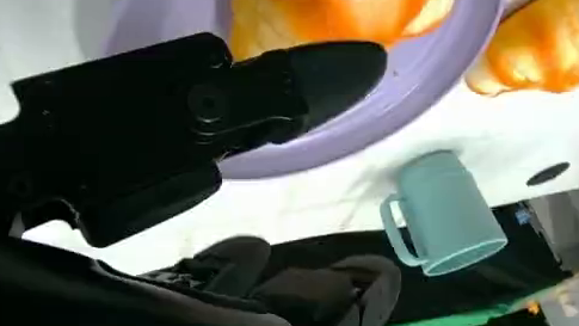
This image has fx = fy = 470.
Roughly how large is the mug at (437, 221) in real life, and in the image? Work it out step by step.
True span ≈ 11.4 cm
Opposite edges: (406, 165), (463, 267)
Span in the image = √((463 − 406)² + (267 − 165)²) = 117 px
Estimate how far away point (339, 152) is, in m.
0.315
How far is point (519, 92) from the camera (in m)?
0.368
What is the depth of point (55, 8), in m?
0.180
